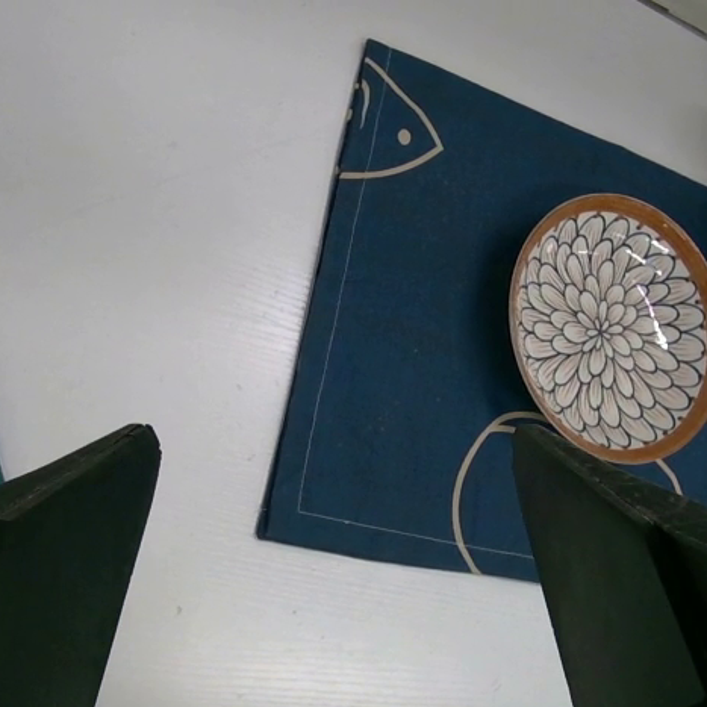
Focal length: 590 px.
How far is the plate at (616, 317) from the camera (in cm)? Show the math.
Real span ≈ 20.4 cm
Edge pixels: (585, 197), (651, 460)
Span in pixels = sqrt((651 - 585)^2 + (460 - 197)^2) = 271 px
Depth = focal length * real span / span in pixels = 590 * 20.4 / 271 = 44.4 cm
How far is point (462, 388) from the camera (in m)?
0.430
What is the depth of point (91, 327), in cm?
35.4
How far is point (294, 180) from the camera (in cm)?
40.7
